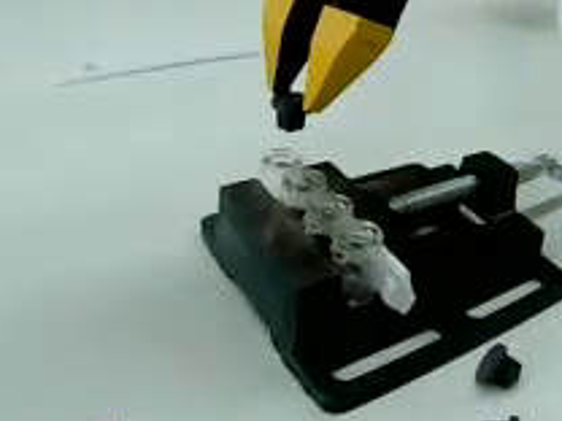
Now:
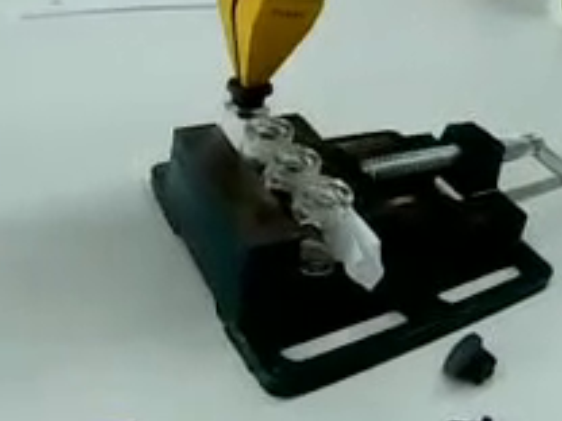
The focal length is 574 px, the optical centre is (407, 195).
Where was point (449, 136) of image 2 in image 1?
[467, 166]
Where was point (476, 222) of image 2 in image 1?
[498, 241]
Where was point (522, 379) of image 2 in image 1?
[547, 380]
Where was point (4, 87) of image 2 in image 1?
[51, 154]
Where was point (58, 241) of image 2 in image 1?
[122, 293]
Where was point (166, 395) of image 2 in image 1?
[224, 418]
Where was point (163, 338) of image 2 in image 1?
[226, 371]
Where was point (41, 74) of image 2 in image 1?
[84, 138]
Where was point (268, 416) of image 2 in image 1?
out of view
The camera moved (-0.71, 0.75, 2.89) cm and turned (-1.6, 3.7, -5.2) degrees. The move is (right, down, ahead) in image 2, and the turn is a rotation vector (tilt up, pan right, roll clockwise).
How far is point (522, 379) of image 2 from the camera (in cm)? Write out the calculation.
Match in image 1: (547, 380)
Lens distortion: too large to triangulate
Depth by eye: about 21.9 cm
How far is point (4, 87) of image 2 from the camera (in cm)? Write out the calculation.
Match in image 1: (51, 154)
Lens distortion: too large to triangulate
Depth by eye: about 29.6 cm
